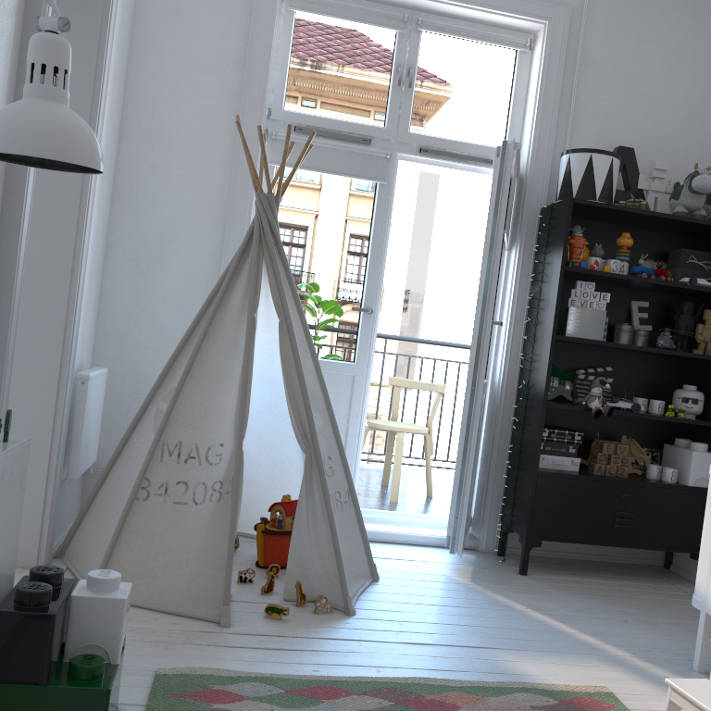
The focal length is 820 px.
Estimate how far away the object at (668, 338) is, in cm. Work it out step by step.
Opposite edges: (634, 339), (710, 339)
True size ≈ 37.7 cm
Size in pixels = 710 - 634 = 76 px
Distance from the camera = focal length · true size / size in pixels = 820 · 37.7 / 76 = 406.8 cm
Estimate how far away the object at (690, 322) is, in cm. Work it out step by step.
Opposite edges: (691, 300), (681, 351)
True size ≈ 24.7 cm
Size in pixels = √((691 - 681)² + (351 - 300)²) = 52 px
Distance from the camera = focal length · true size / size in pixels = 820 · 24.7 / 52 = 389.5 cm
